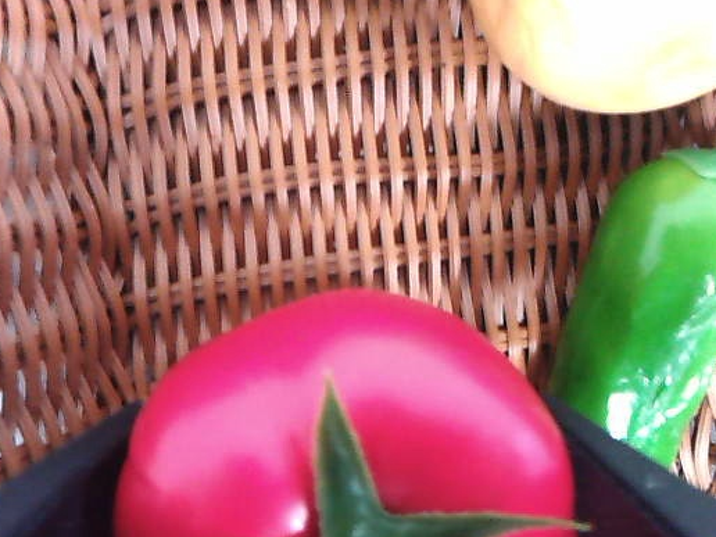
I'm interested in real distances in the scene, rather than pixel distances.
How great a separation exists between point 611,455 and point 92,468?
7.9 centimetres

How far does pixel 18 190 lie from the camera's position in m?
0.128

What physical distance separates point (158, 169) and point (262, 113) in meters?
0.028

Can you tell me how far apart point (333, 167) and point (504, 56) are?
49 millimetres

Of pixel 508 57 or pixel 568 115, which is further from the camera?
pixel 568 115

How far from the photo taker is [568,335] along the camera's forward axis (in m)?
0.146

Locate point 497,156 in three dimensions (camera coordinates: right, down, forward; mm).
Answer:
(35, -28, 157)

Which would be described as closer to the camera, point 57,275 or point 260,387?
point 260,387

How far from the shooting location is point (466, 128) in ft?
0.510

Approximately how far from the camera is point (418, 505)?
3.27 inches

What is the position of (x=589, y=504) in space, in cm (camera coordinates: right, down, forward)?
(3.5, 3.6, 9.8)

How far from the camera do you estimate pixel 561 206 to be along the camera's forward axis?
161mm

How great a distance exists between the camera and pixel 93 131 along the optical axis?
0.479 feet

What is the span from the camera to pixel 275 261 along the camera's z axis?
155mm

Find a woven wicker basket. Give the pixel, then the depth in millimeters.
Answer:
[100, 181], 148 millimeters

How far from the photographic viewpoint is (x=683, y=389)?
130 mm

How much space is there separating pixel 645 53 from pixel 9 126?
0.393ft

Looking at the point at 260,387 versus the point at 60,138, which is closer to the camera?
the point at 260,387
